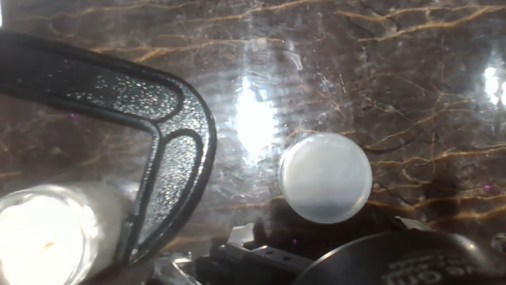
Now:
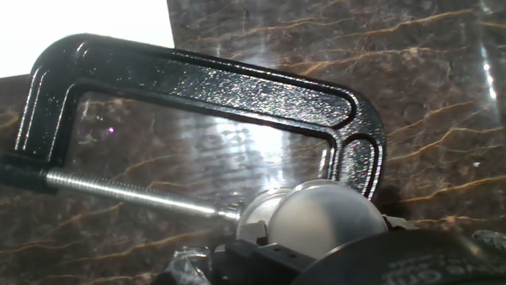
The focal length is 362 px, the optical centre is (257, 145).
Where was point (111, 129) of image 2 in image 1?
out of view
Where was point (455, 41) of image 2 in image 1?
[310, 32]
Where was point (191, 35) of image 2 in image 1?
[21, 13]
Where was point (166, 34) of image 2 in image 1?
out of view
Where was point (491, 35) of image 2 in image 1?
[350, 27]
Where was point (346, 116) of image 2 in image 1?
[172, 110]
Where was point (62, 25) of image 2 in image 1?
out of view
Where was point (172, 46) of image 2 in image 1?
[2, 24]
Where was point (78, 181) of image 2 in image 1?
out of view
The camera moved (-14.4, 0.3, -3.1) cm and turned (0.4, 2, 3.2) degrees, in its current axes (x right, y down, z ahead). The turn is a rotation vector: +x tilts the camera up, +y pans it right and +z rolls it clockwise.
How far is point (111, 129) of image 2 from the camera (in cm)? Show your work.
Same point in image 1: out of view, so can't triangulate
Depth by eye ≈ 30.5 cm
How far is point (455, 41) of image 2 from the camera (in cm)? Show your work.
Same point in image 1: (310, 32)
Lens distortion: small
With the camera's turn undone = (310, 32) rotated by (-0.4, -2, -3.2) degrees = (291, 33)
Disparity in x = 291 − 455 = -164 px
Pixels from centre = 291 − 257 = 34 px
Depth = (focal length × move right − pixels from centre × move ahead) ÷ disparity = (362 × (-14.4) − 34 × (-3.1)) ÷ (-164) = (-5212.8 − (-105.4)) ÷ (-164) = -5107.4 ÷ (-164) = 31.1 cm
